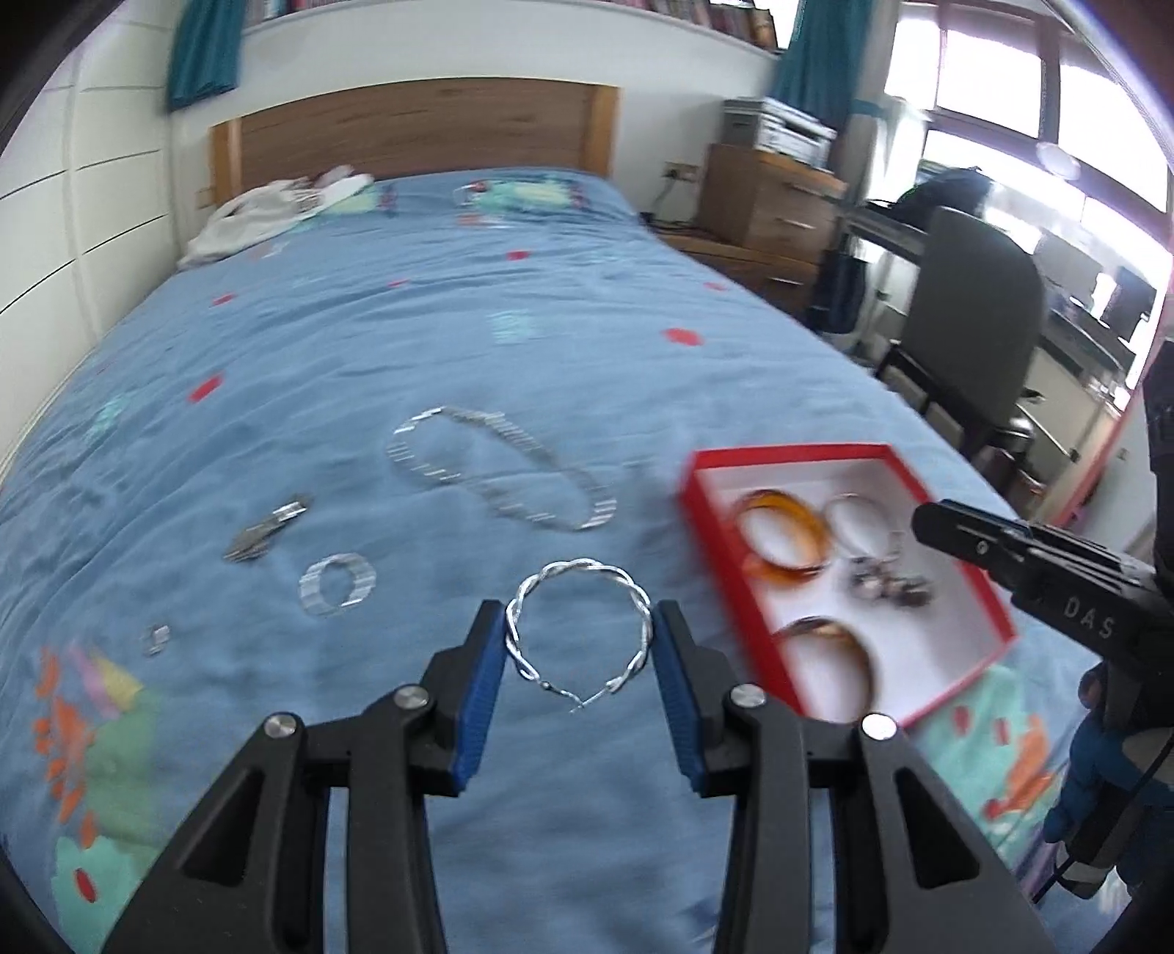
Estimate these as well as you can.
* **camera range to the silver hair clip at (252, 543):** 23.1 centimeters
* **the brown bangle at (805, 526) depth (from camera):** 29.7 centimeters
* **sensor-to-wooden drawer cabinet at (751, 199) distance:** 136.5 centimeters
